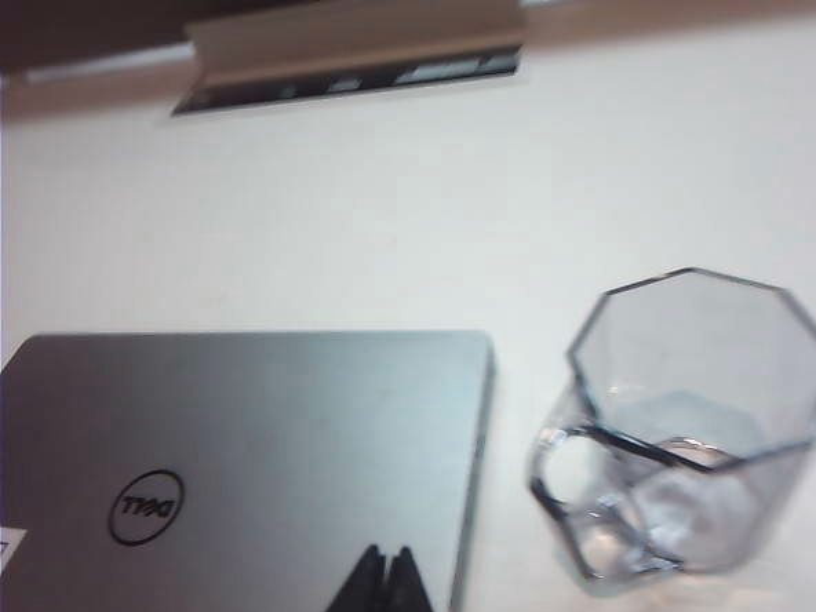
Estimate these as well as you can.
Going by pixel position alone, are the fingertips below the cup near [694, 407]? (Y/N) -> Y.
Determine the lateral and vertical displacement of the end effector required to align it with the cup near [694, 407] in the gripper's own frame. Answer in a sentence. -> It's 0.123 m to the right and 0.109 m down in the gripper's frame.
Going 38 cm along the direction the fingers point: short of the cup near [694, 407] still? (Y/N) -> N
